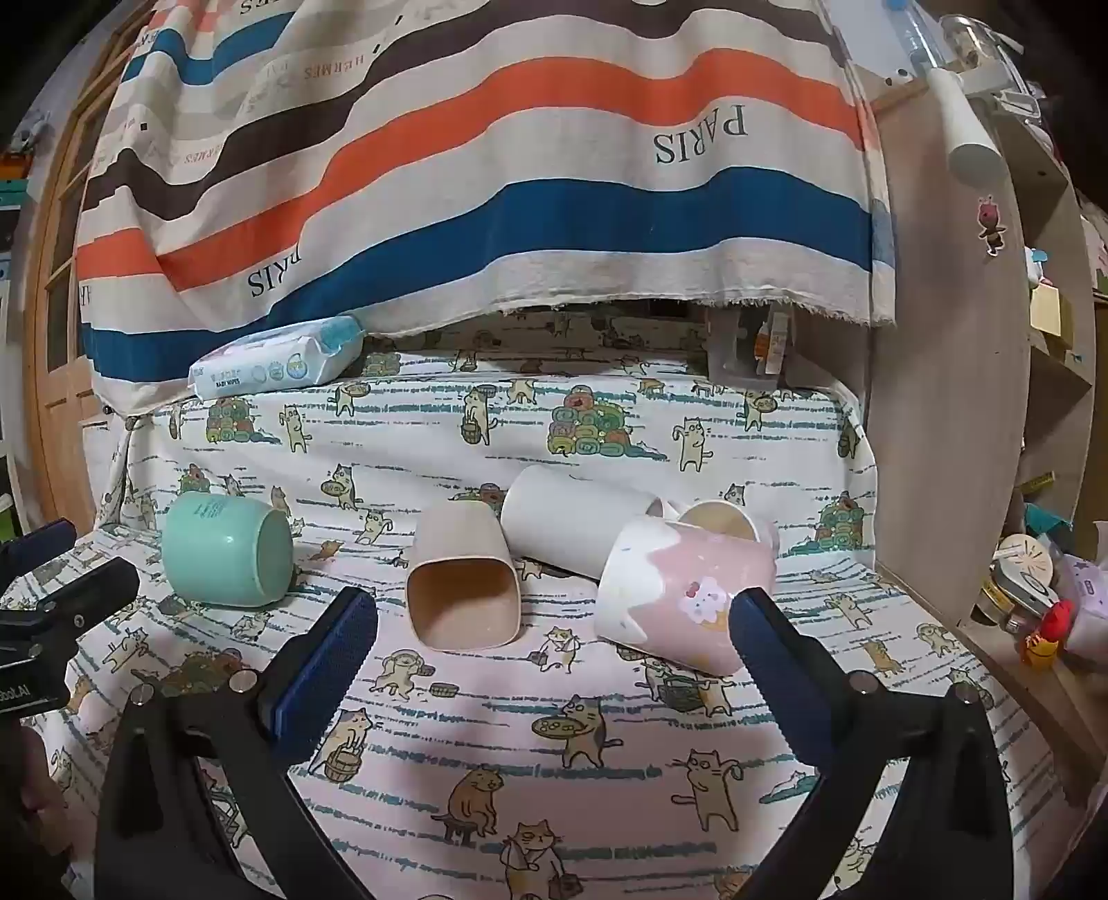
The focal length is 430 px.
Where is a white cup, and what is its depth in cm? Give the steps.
Location: (559, 520)
Endpoints: (563, 569), (591, 480)
Size in pixels = sqrt((591 - 563)^2 + (569 - 480)^2) = 93 px
True size: about 7.3 cm
Depth = focal length * true size / size in pixels = 430 * 7.3 / 93 = 33.8 cm
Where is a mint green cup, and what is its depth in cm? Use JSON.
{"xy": [225, 548], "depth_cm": 22.8}
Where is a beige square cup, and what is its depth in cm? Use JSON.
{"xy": [463, 586], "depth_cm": 30.3}
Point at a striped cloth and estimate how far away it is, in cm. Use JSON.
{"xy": [409, 163], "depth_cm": 33.3}
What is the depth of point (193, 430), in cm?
36.8
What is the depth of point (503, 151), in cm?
29.2
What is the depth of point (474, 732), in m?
0.19
